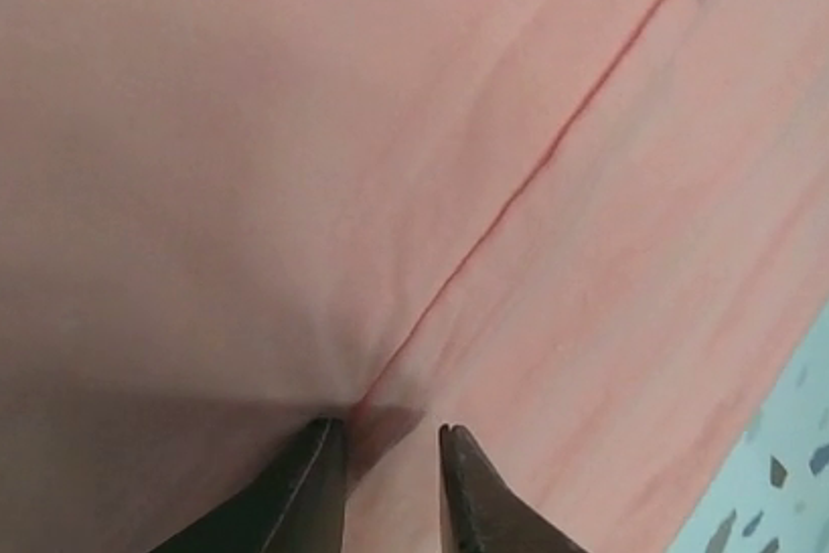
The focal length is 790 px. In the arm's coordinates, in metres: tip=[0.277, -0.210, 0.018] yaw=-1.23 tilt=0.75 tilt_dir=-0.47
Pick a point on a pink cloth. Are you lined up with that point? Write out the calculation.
Pink cloth: pixel (497, 124)
Spot straight below the gripper: (363, 418)
Error right in the picture ≈ 0.032 m
Error up in the picture ≈ 0.054 m
Picture right, in the arm's axes = (cos(yaw), sin(yaw)) = (cos(-1.23), sin(-1.23)) = (0.334, -0.942)
Picture up, in the arm's axes = (-sin(yaw), cos(yaw)) = (0.942, 0.334)
Move = error right × picture right + error up × picture up = 0.032 × (0.334, -0.942) + 0.054 × (0.942, 0.334) = (0.062, -0.012) m
New position = tip + move = (0.277, -0.210) + (0.062, -0.012) = (0.339, -0.222) m
Distance to move = √(0.062² + (-0.012)²) = 0.063 m
Lined up (within 0.02 m)? 0.063 ≥ 0.02, so no
